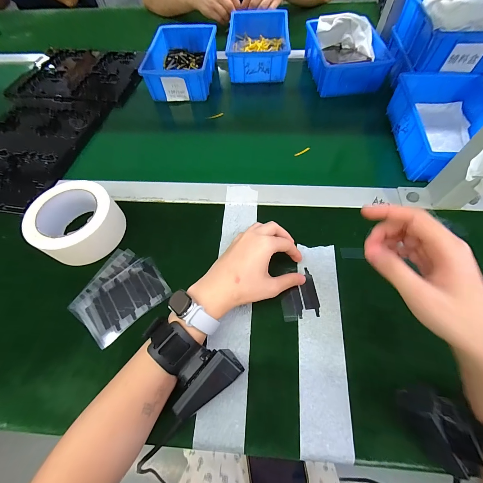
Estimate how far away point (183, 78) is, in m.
0.533
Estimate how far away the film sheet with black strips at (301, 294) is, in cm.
31.0
